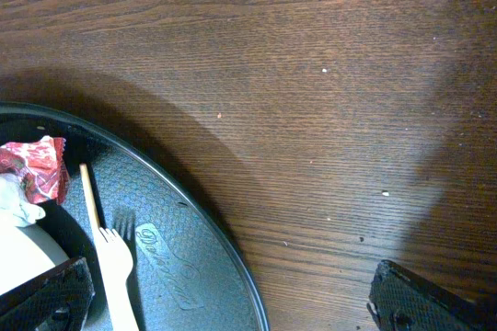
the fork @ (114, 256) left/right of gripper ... Left.
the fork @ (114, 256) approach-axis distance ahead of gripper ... 12 centimetres.
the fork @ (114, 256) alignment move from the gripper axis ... 10 centimetres left / 10 centimetres down.
